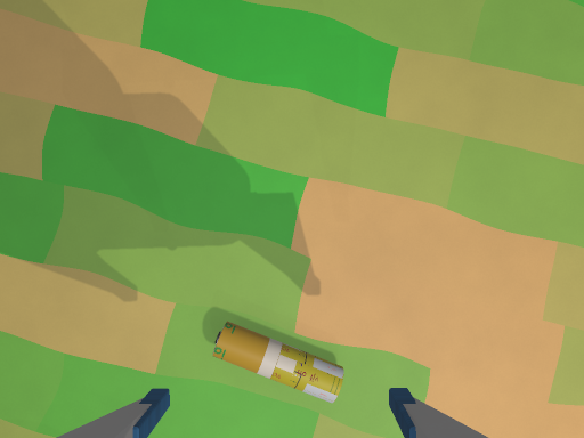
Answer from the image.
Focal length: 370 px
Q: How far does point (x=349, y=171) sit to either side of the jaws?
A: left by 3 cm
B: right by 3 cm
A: B
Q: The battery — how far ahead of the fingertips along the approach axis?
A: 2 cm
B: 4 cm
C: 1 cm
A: B
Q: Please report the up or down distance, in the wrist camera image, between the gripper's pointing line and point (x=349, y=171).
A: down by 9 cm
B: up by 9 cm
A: B
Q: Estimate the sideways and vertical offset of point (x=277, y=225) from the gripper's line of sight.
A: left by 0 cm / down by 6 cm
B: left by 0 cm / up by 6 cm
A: B
